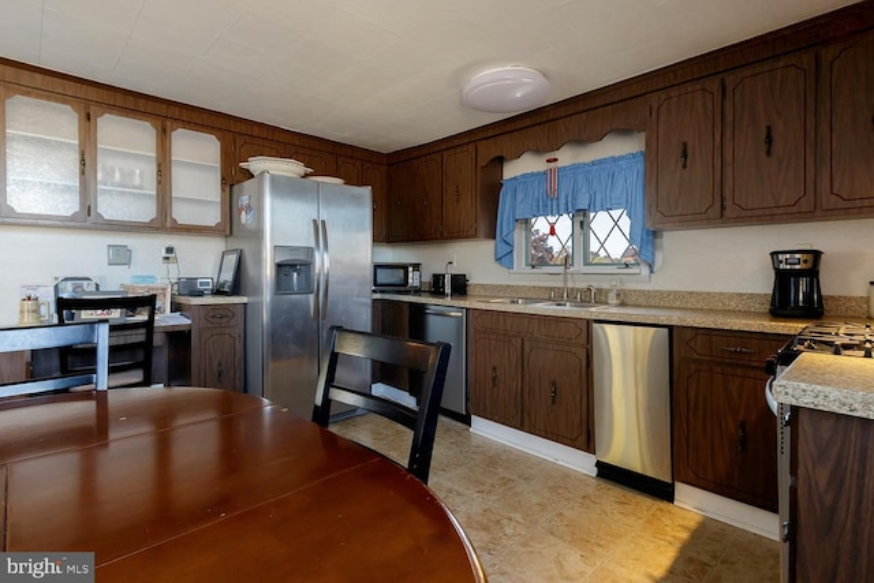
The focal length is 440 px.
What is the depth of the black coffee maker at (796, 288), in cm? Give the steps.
Edge pixels: (796, 249), (796, 318)
Actual size ≈ 33.3 cm
Apparent size = 318 − 249 = 69 px
Distance from the camera = focal length × actual size ÷ apparent size = 440 × 33.3 ÷ 69 = 212.3 cm
